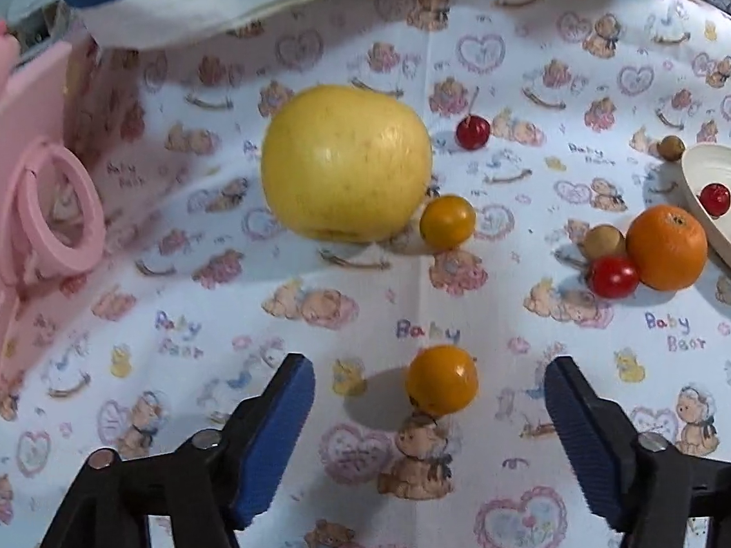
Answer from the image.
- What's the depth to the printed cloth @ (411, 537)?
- ~11.8 cm.
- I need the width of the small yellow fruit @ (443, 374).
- ~2.7 cm.
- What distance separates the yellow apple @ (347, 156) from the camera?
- ~15.5 cm.
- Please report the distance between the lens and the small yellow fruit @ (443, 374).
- ~13.9 cm.
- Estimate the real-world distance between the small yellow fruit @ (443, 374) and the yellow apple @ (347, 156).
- ~9.3 cm.
